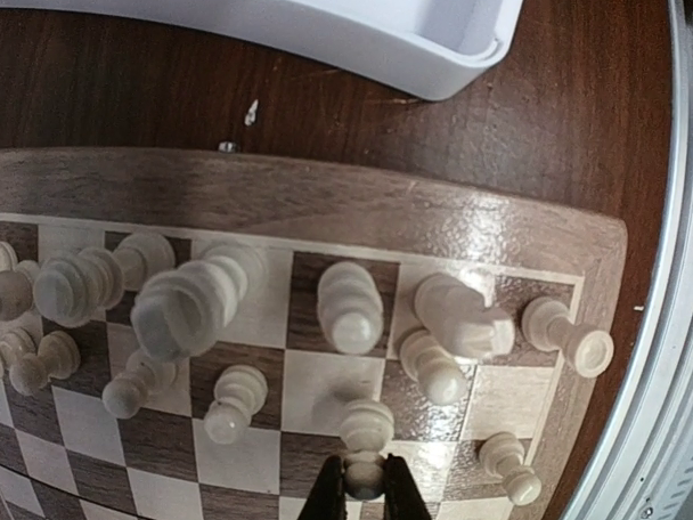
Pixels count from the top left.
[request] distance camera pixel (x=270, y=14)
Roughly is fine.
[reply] Roughly 9 centimeters from the viewpoint.
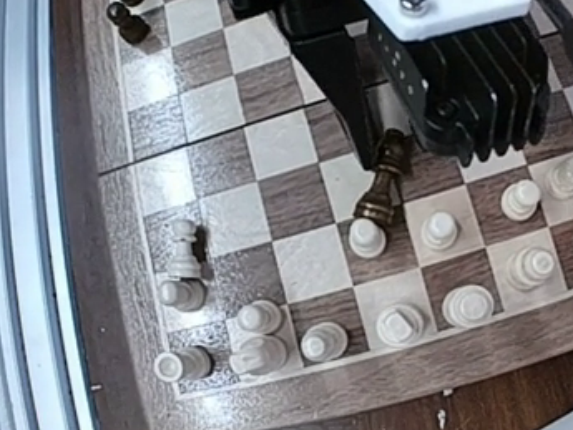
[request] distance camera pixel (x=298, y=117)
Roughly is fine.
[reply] Roughly 27 centimeters from the viewpoint.
